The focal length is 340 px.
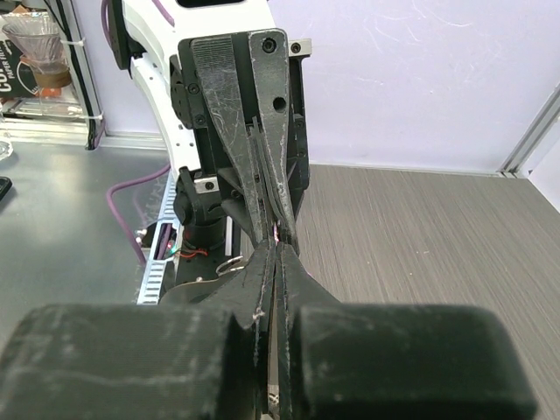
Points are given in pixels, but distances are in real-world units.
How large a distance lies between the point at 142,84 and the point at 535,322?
0.698 meters

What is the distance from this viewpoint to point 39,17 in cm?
66.2

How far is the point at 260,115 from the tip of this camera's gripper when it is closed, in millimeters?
75

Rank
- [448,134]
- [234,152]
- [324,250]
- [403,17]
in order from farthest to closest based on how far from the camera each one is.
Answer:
[448,134], [403,17], [324,250], [234,152]

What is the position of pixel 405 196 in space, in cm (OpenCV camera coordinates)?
(26.3, -2.8, 72.4)

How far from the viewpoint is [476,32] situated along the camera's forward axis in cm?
65.9

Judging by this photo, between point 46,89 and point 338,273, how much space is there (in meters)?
0.775

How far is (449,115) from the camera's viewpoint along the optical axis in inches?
30.81

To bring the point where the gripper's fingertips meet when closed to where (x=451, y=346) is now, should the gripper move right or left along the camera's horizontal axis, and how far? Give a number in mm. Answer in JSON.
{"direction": "right", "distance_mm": 19}

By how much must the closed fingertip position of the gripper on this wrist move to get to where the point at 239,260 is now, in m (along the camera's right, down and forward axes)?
(-0.064, 0.063, 0.396)

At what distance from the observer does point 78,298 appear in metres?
0.467

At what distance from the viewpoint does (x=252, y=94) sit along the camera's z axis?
0.185m

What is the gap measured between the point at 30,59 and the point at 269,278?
0.867 metres

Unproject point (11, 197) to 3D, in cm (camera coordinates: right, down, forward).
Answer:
(-46.6, -2.1, 58.6)

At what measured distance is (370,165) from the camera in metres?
0.791

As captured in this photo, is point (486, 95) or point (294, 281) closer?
point (294, 281)

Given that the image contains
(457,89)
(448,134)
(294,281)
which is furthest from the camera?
(448,134)

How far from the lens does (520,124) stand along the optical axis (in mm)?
811

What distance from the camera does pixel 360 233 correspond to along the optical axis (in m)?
0.626

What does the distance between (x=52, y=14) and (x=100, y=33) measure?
0.241 feet

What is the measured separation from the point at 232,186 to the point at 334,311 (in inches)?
7.23

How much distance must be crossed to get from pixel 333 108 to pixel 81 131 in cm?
55.9

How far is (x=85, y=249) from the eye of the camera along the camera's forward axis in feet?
1.729

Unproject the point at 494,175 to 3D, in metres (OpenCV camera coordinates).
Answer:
(0.519, -0.083, 0.826)

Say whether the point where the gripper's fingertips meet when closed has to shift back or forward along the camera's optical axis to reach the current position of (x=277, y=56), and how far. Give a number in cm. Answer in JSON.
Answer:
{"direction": "forward", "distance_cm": 3.4}

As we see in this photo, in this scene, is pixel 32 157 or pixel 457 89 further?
pixel 457 89

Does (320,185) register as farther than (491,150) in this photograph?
No
